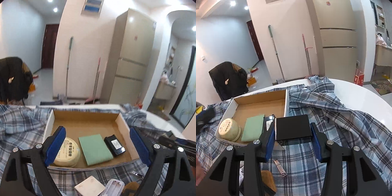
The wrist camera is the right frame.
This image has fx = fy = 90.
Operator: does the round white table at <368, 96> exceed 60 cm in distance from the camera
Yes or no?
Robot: No.
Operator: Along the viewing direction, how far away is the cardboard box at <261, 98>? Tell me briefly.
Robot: 32.7 cm.
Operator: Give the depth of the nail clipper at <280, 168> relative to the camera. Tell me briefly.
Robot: The nail clipper at <280, 168> sits about 15.8 cm away.
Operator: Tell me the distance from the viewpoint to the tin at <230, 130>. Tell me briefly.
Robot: 20.6 cm, roughly.
